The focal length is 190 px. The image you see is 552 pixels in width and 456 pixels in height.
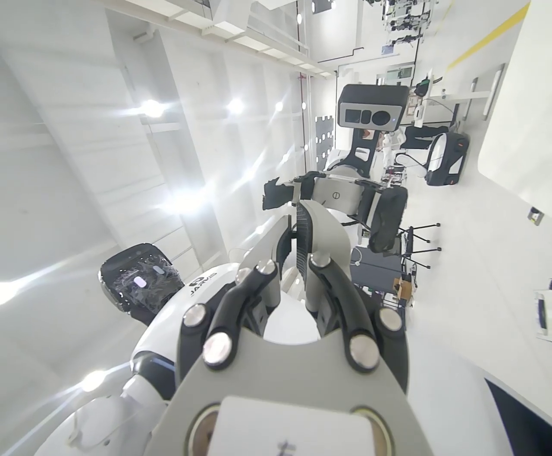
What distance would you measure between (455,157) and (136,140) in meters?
4.300

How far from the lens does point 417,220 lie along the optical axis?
378.9 cm

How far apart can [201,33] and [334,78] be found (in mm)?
4712

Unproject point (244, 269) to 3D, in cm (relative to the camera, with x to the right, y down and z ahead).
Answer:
(-2.5, 2.9, 9.8)

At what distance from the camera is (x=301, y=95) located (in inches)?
269.44

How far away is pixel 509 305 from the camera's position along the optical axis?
1.287 m

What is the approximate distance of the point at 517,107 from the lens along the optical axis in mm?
407

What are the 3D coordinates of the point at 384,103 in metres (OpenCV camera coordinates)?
(0.105, -0.126, 0.221)

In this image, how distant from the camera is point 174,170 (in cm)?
367.7

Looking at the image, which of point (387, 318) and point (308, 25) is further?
point (308, 25)

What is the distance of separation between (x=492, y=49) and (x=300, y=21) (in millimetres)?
6052

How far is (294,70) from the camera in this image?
6.140m

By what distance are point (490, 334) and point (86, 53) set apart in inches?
195.89

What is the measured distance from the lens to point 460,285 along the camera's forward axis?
1964mm

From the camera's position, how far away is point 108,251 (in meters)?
2.998

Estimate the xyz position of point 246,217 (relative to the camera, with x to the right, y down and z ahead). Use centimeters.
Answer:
(-132.2, 11.6, 546.6)

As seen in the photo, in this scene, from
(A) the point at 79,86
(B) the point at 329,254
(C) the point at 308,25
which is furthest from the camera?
(C) the point at 308,25

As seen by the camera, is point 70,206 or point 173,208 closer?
point 70,206

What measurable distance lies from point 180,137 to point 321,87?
18.140 feet

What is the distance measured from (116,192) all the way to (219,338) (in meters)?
3.692

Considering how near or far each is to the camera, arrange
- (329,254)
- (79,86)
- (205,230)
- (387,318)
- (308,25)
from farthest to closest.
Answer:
(308,25) > (205,230) > (79,86) > (329,254) > (387,318)

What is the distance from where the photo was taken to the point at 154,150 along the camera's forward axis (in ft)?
10.670
